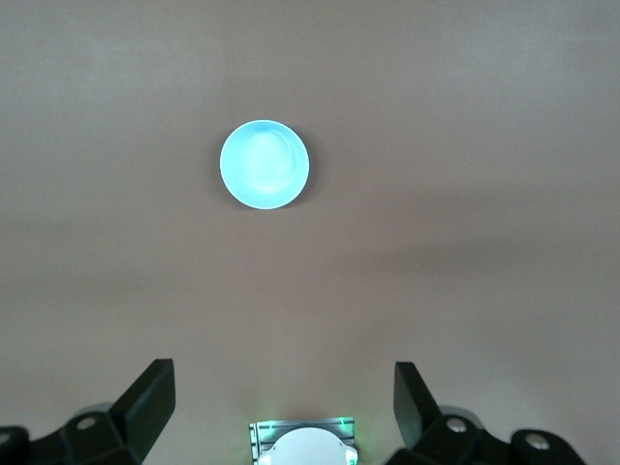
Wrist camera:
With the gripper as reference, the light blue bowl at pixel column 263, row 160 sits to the left.
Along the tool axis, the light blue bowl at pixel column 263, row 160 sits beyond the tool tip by 398 millimeters.
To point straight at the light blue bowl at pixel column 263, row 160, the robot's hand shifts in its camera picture up.
